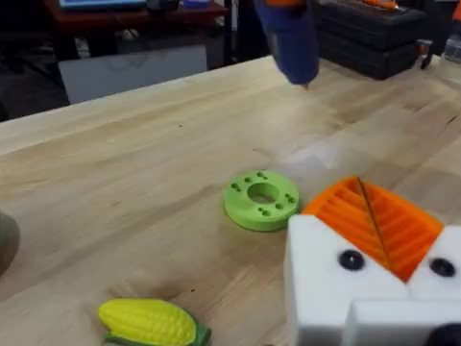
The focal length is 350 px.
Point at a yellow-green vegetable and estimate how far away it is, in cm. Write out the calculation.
Position in the image: (144, 321)
Edge pixels: (103, 322), (197, 322)
Span in the image = 197 - 103 = 94 px
Actual span: about 7.4 cm
Distance = focal length * actual span / span in the image = 350 * 7.4 / 94 = 27.6 cm
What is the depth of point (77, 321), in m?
0.290
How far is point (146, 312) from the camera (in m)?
0.270
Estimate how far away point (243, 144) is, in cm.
52.3
